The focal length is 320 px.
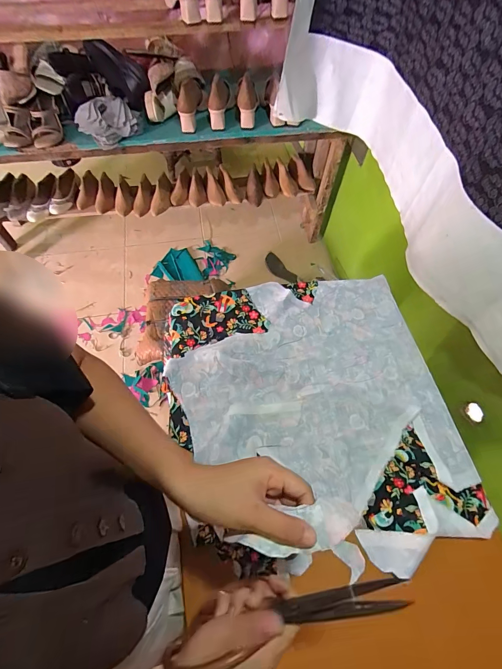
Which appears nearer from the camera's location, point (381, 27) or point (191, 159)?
point (381, 27)

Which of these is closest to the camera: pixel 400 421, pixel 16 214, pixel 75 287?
pixel 400 421

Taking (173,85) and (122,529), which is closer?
(122,529)

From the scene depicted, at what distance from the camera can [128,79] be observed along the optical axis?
3.399 ft

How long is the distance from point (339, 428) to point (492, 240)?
0.479 meters

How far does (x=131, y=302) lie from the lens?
150.6cm

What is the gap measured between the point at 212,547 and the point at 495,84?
932mm

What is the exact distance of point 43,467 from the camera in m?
0.211

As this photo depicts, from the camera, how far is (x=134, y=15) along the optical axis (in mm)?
1013

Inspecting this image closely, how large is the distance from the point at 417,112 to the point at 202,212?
1131mm

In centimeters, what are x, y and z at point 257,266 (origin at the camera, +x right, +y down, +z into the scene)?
(3.2, -33.2, 156.2)

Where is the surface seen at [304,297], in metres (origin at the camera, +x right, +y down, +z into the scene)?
(0.113, -0.079, 0.679)

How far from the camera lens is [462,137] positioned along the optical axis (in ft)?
2.243

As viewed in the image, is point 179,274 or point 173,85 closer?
point 173,85

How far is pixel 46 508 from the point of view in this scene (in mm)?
201

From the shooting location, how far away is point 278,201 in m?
1.695

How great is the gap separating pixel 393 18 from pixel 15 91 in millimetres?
1128

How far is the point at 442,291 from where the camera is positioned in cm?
79.2

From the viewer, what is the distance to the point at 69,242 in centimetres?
166.2

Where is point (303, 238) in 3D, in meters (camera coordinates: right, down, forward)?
(0.272, -0.497, 1.661)

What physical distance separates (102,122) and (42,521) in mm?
1176

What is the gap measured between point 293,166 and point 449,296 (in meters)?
1.016

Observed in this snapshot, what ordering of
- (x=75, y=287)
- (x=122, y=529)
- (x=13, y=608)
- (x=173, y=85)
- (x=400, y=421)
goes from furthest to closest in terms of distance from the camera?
(x=75, y=287), (x=173, y=85), (x=400, y=421), (x=122, y=529), (x=13, y=608)
